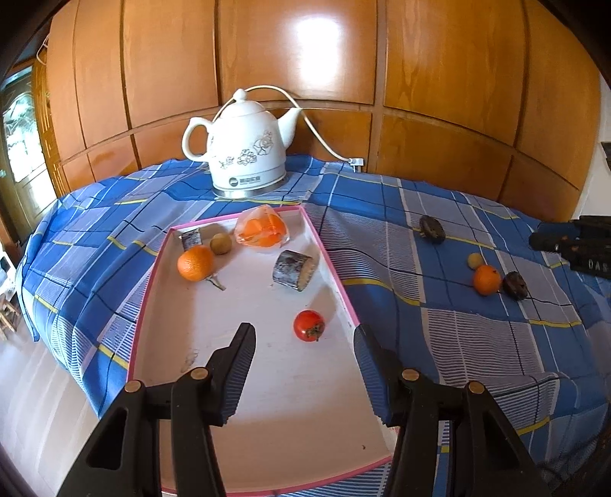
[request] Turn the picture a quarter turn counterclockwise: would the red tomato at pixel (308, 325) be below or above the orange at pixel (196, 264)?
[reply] Above
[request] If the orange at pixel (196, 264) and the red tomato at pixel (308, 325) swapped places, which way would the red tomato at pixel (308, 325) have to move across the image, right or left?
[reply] Left
